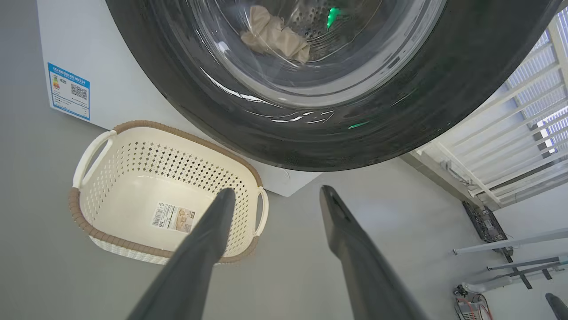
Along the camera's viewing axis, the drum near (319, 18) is 36.8 cm out.
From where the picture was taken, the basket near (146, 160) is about 45.2 cm away.
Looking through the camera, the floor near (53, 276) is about 30.9 cm away.
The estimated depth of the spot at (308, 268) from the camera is 58.9 cm.
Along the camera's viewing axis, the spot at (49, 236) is 33.1 cm out.
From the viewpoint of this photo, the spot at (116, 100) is 39.6 cm away.
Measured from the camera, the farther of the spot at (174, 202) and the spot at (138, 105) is the spot at (174, 202).
